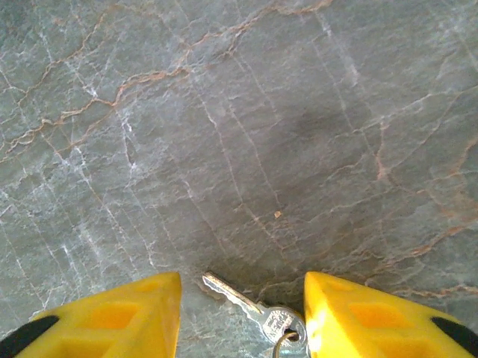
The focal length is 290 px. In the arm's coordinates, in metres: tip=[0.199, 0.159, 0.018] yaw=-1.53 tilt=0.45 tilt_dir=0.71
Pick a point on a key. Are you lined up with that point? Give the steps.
Key: at (252, 305)
Going straight down, the gripper lands at: (247, 279)
Gap right in the picture ≈ 0.002 m
Gap up in the picture ≈ -0.009 m
Picture right, in the arm's axes = (cos(yaw), sin(yaw)) = (cos(-1.53), sin(-1.53)) = (0.041, -0.999)
Picture up, in the arm's axes = (-sin(yaw), cos(yaw)) = (0.999, 0.041)
Move = gap right · picture right + gap up · picture up = 0.002 · (0.041, -0.999) + (-0.009) · (0.999, 0.041) = (-0.009, -0.002) m
Target = tip + move = (0.199, 0.159) + (-0.009, -0.002) = (0.190, 0.157) m
Length of the move = √((-0.009)² + (-0.002)²) = 0.009 m
Lined up (within 0.02 m)? 0.009 < 0.02, so yes
